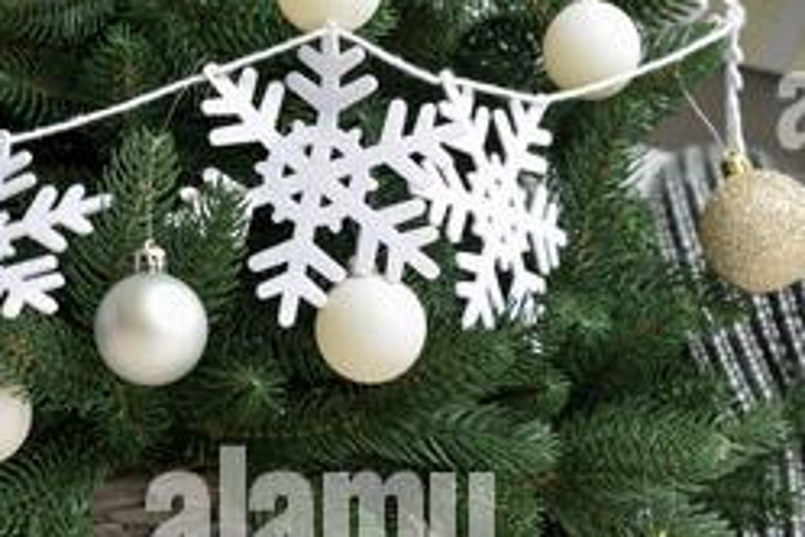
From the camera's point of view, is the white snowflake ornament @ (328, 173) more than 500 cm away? No.
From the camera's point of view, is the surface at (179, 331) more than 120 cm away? Yes.
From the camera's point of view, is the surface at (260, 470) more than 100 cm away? Yes.
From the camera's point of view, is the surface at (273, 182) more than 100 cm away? Yes.
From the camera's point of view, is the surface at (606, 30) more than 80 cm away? Yes.
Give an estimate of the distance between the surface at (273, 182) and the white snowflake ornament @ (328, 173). Roughly 2.8 cm.
